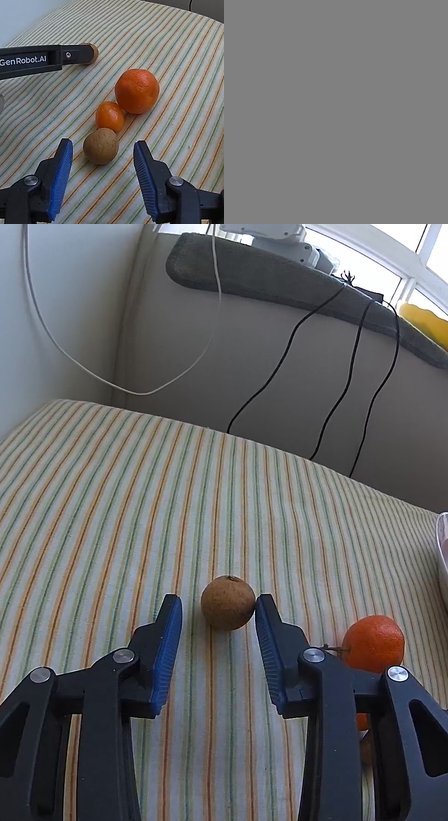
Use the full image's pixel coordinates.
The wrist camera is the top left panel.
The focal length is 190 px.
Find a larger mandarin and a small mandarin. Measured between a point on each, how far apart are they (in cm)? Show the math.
Larger mandarin: at (137, 90), depth ≈ 13.8 cm
Small mandarin: at (109, 116), depth ≈ 14.2 cm
Gap across the image ≈ 2.8 cm
Depth gap = 14.2 − 13.8 = 0.4 cm
Straight-line distance = √(gap across the image² + depth gap²) = √(2.8² + 0.4²) = 2.8 cm
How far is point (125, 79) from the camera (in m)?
0.143
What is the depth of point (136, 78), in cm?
14.1
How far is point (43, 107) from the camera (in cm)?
18.5
